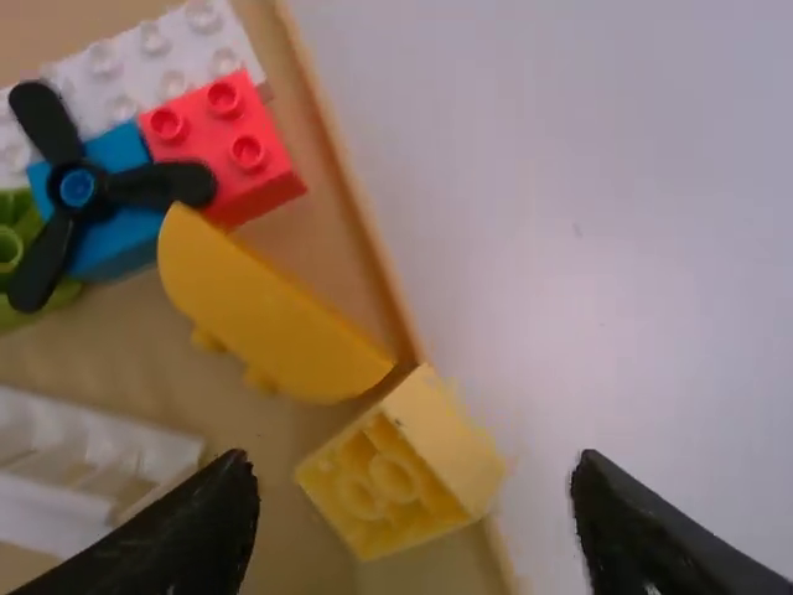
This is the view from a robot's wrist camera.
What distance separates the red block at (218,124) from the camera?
128 mm
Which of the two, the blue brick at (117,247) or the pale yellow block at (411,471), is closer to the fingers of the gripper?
the pale yellow block
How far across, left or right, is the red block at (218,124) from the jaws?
51 mm to the left
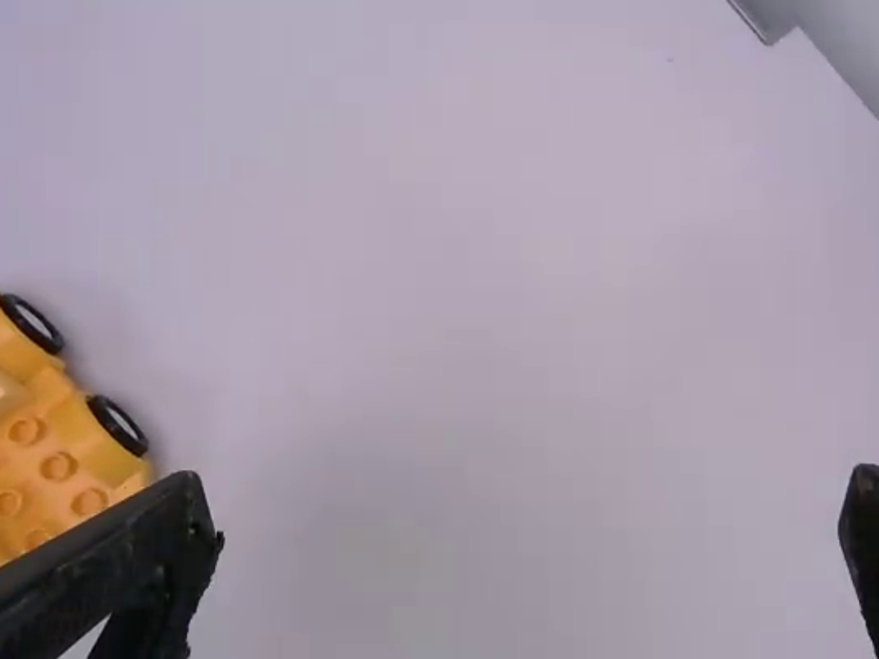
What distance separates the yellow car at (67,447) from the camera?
213 mm
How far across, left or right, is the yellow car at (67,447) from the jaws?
152 mm to the left
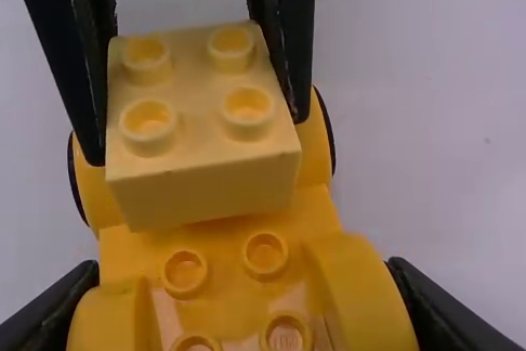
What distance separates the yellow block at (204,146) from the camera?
75 mm
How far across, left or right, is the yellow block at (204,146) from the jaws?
8 mm to the left
